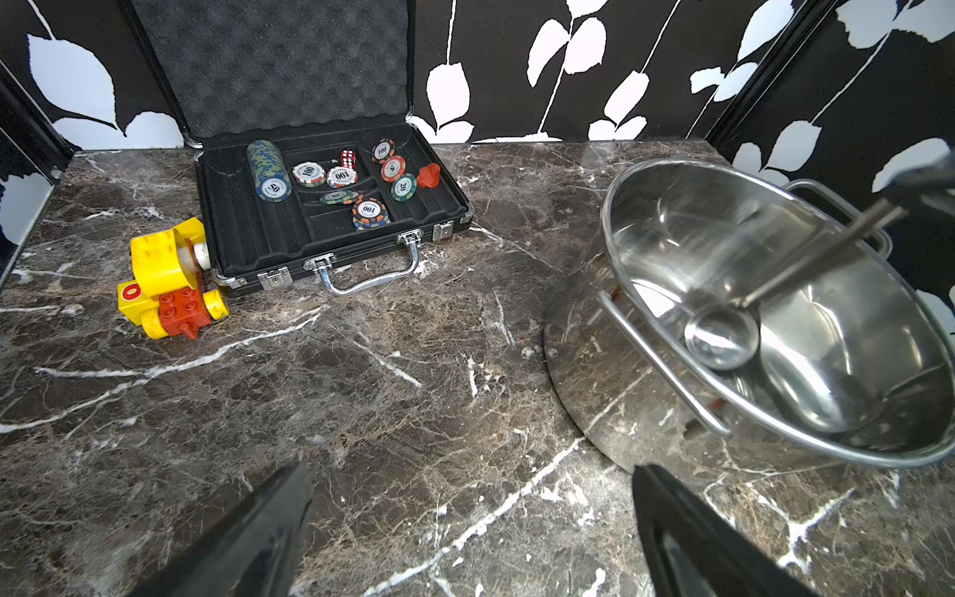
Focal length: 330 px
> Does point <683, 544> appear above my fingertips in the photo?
No.
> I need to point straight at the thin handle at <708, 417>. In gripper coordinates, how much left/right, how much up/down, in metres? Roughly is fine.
The sideways and vertical offset from the gripper's axis to the thin handle at <708, 417> is 0.14 metres to the right and 0.07 metres down.
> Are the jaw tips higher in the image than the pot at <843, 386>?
No.
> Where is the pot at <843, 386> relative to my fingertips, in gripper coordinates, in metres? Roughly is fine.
Measured from the fingertips in gripper coordinates, the pot at <843, 386> lies 0.33 metres to the right, 0.12 metres down and 0.16 metres forward.
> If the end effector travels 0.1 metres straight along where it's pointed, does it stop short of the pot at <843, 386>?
yes
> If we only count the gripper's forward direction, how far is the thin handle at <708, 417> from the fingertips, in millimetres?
Along where the gripper points, the separation between its tips and the thin handle at <708, 417> is 84 millimetres.
